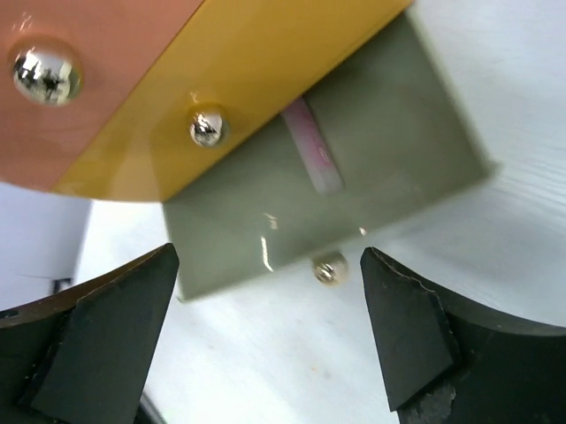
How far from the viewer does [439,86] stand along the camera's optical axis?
0.503 ft

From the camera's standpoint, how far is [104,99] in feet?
0.49

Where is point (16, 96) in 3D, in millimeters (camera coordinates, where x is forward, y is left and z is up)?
(136, 106, 48)

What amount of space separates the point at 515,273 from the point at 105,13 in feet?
0.81

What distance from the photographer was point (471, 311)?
0.269 feet

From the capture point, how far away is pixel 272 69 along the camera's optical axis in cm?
16.7

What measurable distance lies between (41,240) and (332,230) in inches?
20.91

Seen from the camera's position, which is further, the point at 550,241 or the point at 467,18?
the point at 467,18

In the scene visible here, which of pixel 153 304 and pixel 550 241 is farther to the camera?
pixel 550 241

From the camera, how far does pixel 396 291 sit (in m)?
0.11

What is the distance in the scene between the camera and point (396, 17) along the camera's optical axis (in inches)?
6.57

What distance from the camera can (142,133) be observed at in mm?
180

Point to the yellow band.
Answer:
(265, 62)

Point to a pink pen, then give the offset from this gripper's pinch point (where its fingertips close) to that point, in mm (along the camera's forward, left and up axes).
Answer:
[314, 150], offset (108, -29, 66)

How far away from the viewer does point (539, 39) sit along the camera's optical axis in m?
0.20

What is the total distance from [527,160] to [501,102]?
4.0 cm

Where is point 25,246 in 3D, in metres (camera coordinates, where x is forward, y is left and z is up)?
(0.557, 0.420, -0.048)

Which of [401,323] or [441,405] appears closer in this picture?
[441,405]
